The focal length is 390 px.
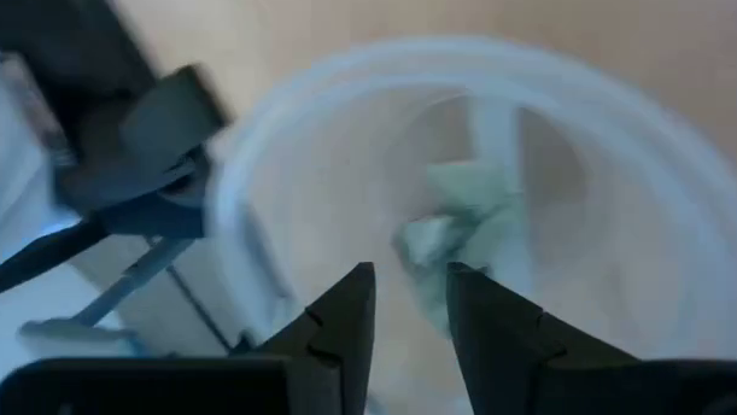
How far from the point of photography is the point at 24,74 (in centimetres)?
40.3

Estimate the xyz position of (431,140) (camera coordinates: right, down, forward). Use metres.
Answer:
(0.019, -0.021, 0.121)

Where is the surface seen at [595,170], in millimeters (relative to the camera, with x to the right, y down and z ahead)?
(61, -10, 105)

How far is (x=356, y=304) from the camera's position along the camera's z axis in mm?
77

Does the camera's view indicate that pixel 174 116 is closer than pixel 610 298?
No

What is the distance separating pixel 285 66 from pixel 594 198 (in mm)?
104

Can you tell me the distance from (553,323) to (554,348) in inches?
0.39

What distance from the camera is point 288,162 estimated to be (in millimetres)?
151

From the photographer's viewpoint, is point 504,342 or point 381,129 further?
point 381,129

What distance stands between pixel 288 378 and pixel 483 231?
104mm

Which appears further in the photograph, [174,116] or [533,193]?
[174,116]

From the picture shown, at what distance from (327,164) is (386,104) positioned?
0.034 metres

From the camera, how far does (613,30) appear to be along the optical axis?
0.089 m

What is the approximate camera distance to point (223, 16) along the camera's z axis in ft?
0.430

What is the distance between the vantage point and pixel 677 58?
0.283 feet

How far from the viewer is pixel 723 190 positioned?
0.310ft

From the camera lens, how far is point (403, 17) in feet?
0.351

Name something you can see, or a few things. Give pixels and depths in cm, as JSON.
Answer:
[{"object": "packet", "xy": [458, 233], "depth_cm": 13.2}]
